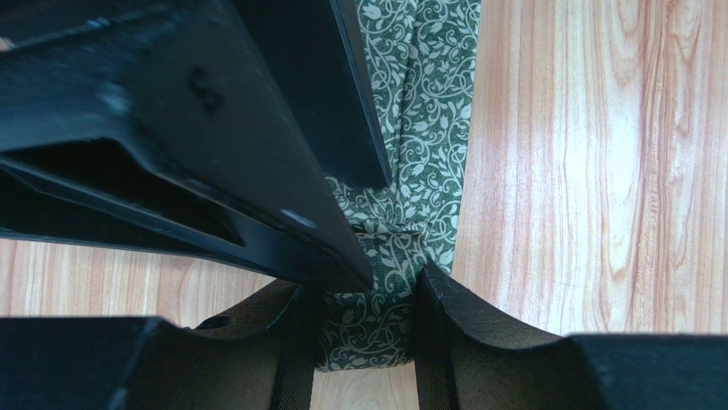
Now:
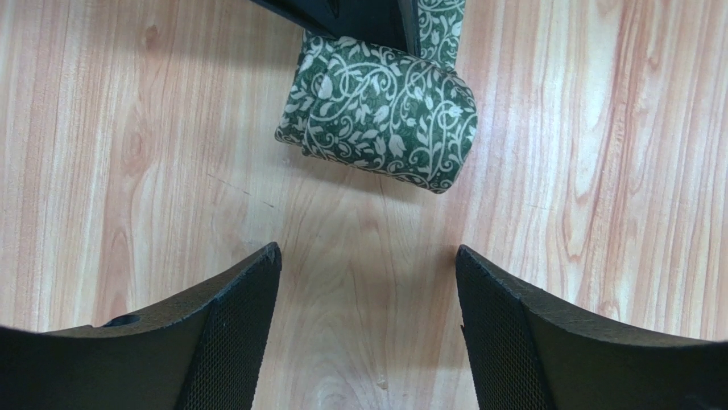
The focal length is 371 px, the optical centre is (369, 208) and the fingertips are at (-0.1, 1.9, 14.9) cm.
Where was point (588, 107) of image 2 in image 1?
[616, 180]
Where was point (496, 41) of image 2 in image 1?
[512, 122]
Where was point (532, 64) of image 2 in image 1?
[551, 140]
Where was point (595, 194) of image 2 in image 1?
[633, 269]
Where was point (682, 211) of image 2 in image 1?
out of view
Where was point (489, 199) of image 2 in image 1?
[518, 278]
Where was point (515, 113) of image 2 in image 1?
[538, 191]
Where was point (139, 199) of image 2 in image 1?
[186, 289]
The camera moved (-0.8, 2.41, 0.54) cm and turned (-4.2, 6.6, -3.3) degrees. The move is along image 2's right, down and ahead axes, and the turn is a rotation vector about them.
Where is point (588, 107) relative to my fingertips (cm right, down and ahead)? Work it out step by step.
Match in image 1: (616, 180)
Lens distortion: small
With the camera's turn undone = (616, 180) rotated by (4.2, -6.6, 3.3) degrees = (562, 167)
Disparity in y = 167 − 107 = 60 px
Pixels from centre = 167 − 208 = -41 px
Depth = (focal length × move down − pixels from centre × move ahead) / disparity = (371 × 2.41 − (-41) × 0.54) / 60 = (894.11 − (-22.14)) / 60 = 916.25 / 60 = 15.3 cm
Right of the camera ≈ 9.2 cm
Down from the camera ≈ -4.2 cm
From the fingertips = (right, down, depth) − fingertips = (9.2, -4.2, 15.3) − (-0.1, 1.9, 14.9) = (9.3, -6.1, 0.4) cm
Between the fingers? no
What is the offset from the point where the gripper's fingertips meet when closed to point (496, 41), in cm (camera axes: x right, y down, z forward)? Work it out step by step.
Match in image 1: (512, 122)
Lens distortion: small
With the camera's turn undone = (512, 122) rotated by (4.2, -6.6, 3.3) degrees = (472, 104)
Disparity in y = 104 − 41 = 63 px
Pixels from centre = 104 − 208 = -104 px
Depth = (focal length × move down − pixels from centre × move ahead) / disparity = (371 × 2.41 − (-104) × 0.54) / 63 = (894.11 − (-56.16)) / 63 = 950.27 / 63 = 15.1 cm
Right of the camera = (x − centre x) × depth / focal length = (496 − 369) × 15.1 / 371 = 5.2 cm
Down from the camera = (y − centre y) × depth / focal length = (41 − 208) × 15.1 / 371 = -6.8 cm
From the fingertips = (right, down, depth) − fingertips = (5.2, -6.8, 15.1) − (-0.1, 1.9, 14.9) = (5.3, -8.7, 0.2) cm
Between the fingers? no
